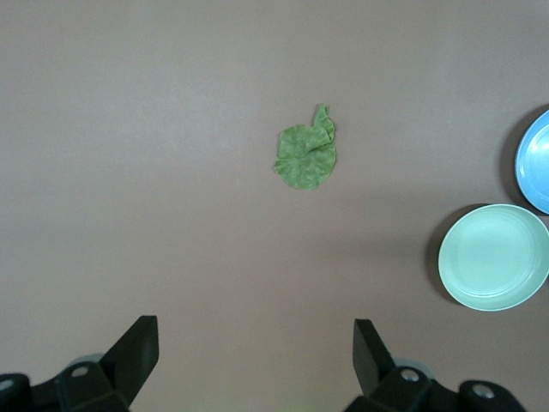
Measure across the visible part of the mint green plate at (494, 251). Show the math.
Actual span ≈ 19.6 cm
Edge pixels: (493, 204), (493, 310)
Apparent span = 310 - 204 = 106 px
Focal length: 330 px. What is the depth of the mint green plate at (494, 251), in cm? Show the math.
Depth = focal length × actual span / apparent span = 330 × 19.6 / 106 = 61.0 cm
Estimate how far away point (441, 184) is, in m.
0.594
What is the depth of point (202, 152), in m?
0.599
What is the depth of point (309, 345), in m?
0.654
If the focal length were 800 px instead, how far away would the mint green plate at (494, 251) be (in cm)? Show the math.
Depth = focal length × actual span / apparent span = 800 × 19.6 / 106 = 147.9 cm
